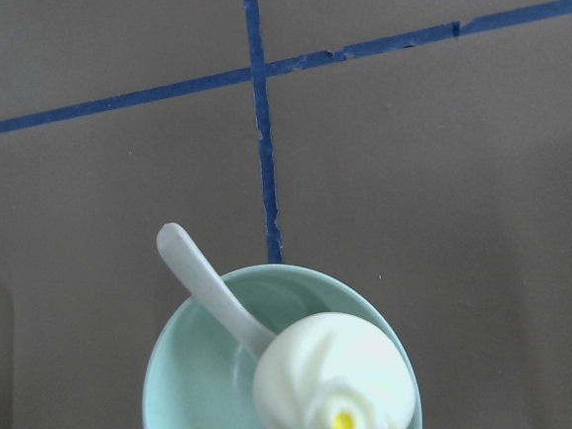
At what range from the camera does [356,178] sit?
281 millimetres

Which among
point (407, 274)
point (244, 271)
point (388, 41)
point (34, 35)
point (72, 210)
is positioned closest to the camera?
point (244, 271)

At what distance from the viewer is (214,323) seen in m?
0.252

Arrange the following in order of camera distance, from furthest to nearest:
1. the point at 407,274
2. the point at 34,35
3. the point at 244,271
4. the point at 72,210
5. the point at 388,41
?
the point at 34,35 → the point at 72,210 → the point at 388,41 → the point at 407,274 → the point at 244,271

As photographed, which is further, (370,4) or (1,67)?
(1,67)

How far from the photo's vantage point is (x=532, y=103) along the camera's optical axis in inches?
10.31

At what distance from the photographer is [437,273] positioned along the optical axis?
0.262m

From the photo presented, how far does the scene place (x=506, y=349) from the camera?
24.7 cm

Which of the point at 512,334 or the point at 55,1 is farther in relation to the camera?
the point at 55,1

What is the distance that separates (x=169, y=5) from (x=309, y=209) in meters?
0.186

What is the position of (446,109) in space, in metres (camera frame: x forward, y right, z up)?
(0.273, 0.097, 0.063)

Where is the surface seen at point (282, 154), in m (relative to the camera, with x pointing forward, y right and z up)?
(0.296, -0.003, 0.039)

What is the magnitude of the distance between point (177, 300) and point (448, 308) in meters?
0.169

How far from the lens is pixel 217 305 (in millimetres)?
242

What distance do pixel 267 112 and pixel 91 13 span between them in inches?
6.66

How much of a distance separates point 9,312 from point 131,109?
171mm

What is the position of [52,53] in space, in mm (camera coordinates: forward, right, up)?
(355, -181, 125)

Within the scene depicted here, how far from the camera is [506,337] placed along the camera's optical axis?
0.248 meters

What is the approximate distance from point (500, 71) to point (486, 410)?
0.639 ft

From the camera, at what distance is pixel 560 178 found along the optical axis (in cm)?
25.3

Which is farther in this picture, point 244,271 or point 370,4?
point 370,4

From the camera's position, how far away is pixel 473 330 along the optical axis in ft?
0.830

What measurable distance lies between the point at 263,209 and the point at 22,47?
0.243m
